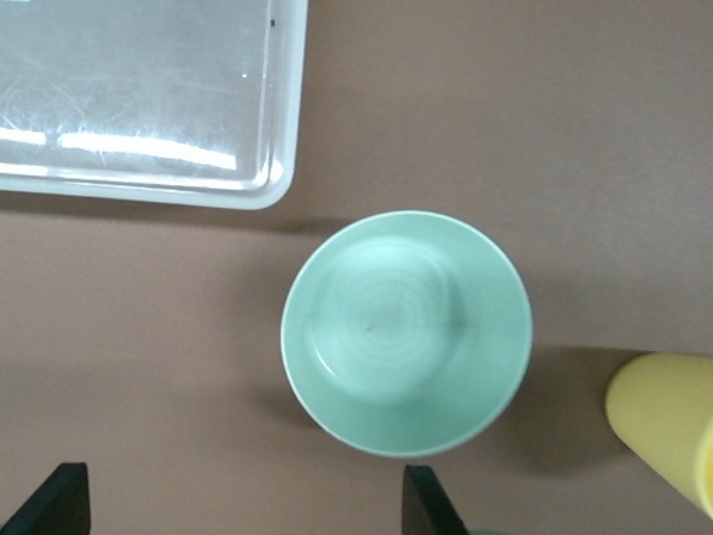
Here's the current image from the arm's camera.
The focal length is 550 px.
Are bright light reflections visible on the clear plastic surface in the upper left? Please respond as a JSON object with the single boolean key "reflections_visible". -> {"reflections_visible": true}
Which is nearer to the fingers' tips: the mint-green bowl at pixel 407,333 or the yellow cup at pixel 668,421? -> The mint-green bowl.
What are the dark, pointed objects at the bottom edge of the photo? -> They are the fingers of the gripper.
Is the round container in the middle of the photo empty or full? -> Empty
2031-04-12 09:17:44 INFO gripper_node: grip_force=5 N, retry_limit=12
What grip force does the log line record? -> 5 N
